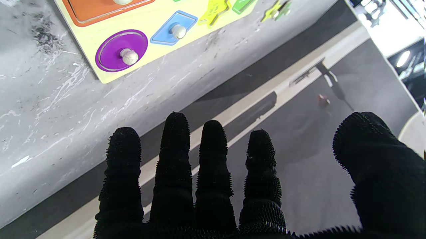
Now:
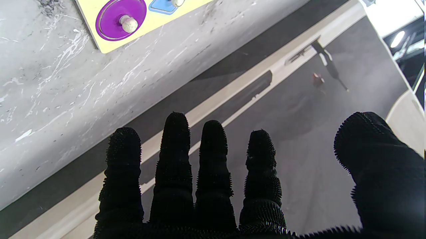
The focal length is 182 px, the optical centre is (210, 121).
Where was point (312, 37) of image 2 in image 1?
[316, 59]
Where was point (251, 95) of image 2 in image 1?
[255, 116]
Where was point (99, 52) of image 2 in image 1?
[100, 82]
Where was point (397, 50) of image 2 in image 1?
[404, 69]
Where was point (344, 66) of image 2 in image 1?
[350, 87]
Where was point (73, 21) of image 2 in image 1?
[72, 56]
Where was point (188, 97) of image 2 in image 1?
[191, 118]
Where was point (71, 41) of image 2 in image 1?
[70, 74]
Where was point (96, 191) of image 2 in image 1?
[93, 214]
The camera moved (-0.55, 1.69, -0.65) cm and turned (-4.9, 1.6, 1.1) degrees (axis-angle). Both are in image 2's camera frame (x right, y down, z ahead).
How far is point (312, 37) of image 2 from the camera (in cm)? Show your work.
In image 1: (316, 59)
Lens distortion: small
Without the rotation = (316, 59) rotated by (4.9, -1.6, -1.1) degrees = (311, 40)
Parallax in y = 40 - 37 = 3 px, too small to triangulate
Depth ≈ 73.3 cm
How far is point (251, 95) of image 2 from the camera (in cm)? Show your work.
In image 1: (255, 116)
Lens distortion: small
Without the rotation = (255, 116) rotated by (4.9, -1.6, -1.1) degrees = (250, 100)
Parallax in y = 100 - 95 = 5 px, too small to triangulate
Depth ≈ 61.8 cm
